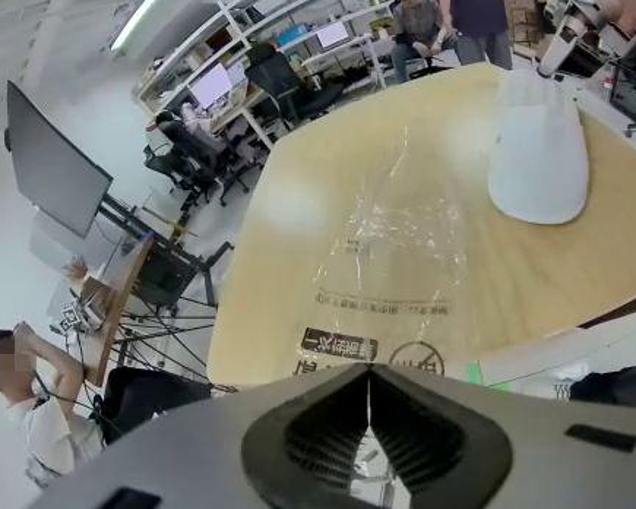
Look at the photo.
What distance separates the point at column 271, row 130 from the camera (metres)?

2.518 metres.

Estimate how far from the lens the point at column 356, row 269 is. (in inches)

8.6 inches.

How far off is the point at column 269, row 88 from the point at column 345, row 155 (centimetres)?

197.1 centimetres.

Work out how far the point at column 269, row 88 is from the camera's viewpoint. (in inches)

68.4 inches.

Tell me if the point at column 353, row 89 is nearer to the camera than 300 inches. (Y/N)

Y.

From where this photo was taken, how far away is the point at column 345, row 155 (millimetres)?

355 millimetres.

